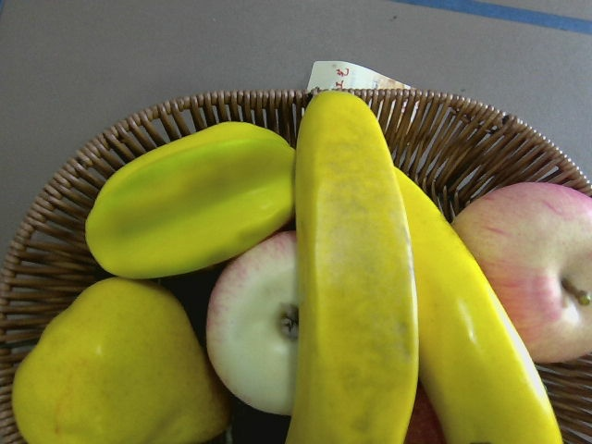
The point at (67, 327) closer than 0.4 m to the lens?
yes
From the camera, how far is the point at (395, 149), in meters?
0.245
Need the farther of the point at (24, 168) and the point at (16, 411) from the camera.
point at (24, 168)
